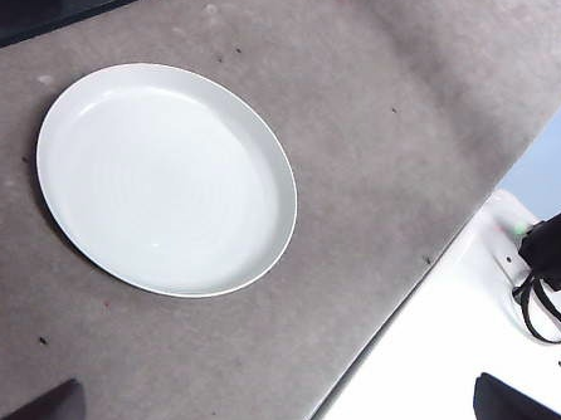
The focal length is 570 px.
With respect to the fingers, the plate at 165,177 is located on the left.
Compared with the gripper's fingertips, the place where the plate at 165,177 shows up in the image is higher.
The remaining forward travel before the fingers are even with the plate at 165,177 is 30.6 centimeters.
